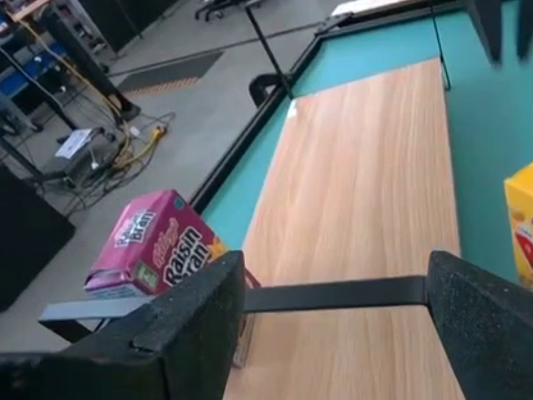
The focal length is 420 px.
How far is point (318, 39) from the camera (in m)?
0.750
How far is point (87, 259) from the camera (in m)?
2.277
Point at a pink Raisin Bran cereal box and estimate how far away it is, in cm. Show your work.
Position in the image: (163, 244)
Opposite edges: (86, 288), (196, 214)
Size in the image = sqrt((196 - 86)^2 + (288 - 214)^2) = 133 px
Physical size ≈ 8.1 cm
Distance = focal length * physical size / size in the image = 420 * 8.1 / 133 = 25.6 cm
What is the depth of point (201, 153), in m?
2.609
